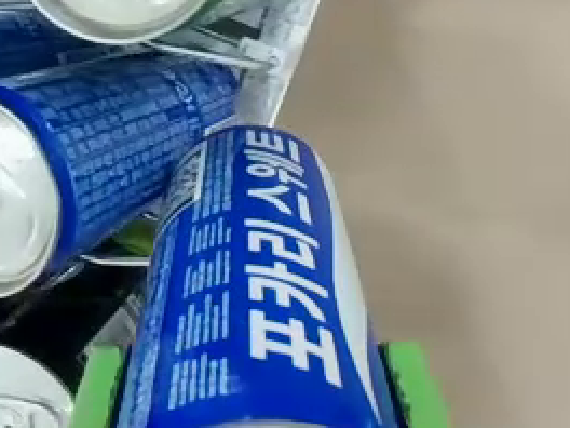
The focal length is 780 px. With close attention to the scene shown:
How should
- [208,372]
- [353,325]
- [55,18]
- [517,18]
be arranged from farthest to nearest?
[517,18], [55,18], [353,325], [208,372]

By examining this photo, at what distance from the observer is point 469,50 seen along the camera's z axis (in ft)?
0.926

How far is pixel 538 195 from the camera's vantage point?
0.295 meters

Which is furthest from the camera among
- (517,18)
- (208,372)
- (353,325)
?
(517,18)

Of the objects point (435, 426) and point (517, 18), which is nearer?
point (435, 426)

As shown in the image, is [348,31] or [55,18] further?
[348,31]

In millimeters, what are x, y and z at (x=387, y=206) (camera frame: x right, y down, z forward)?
(41, -3, 308)

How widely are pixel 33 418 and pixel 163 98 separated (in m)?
0.103

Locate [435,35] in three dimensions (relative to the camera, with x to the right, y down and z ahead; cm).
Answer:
(5.7, -6.6, 28.3)

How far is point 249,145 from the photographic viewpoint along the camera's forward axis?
194 mm

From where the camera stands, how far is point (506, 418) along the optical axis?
0.330 meters

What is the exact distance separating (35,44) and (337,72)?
119mm

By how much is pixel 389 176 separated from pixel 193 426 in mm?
211

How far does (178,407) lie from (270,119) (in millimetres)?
203

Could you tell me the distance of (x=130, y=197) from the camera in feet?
0.644

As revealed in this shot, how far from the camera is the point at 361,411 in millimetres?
112

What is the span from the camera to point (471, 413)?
13.07 inches

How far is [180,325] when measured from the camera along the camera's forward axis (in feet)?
0.422

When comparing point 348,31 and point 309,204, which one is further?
point 348,31

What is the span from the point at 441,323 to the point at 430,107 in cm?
9.2

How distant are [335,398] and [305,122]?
0.664 ft

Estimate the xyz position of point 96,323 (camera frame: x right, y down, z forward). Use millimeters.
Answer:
(-61, 36, 245)

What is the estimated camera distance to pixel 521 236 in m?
0.302
